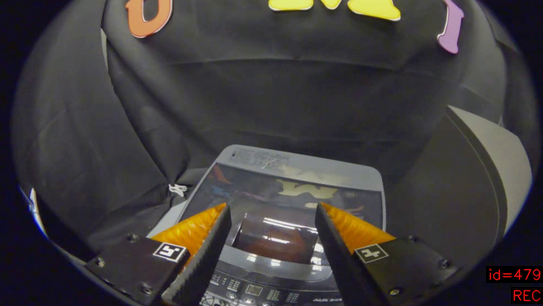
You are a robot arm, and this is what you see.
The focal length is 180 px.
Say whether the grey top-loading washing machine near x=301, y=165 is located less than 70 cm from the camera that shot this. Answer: Yep.
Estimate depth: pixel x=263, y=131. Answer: 72.4 cm.
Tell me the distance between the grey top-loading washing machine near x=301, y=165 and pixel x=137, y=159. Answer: 92.2 cm.
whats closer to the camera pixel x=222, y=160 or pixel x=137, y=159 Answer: Pixel x=222, y=160.
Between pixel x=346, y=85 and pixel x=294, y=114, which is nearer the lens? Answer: Pixel x=346, y=85.
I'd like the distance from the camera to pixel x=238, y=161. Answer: 37.7 cm.
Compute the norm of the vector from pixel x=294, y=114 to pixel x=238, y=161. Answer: 34.0 cm.
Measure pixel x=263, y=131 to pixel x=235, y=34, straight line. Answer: 44.4 cm.
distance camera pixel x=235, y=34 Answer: 41.5 cm.
